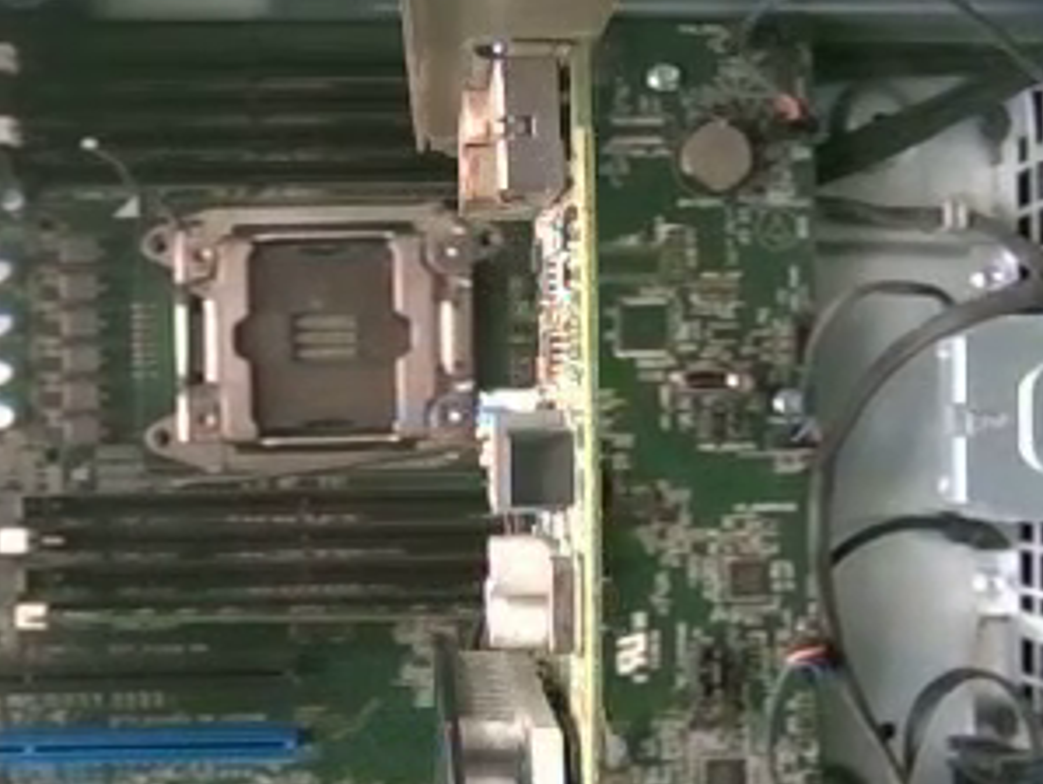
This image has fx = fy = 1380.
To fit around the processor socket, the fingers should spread 8.4 cm.
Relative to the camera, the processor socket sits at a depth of 39.5 cm.
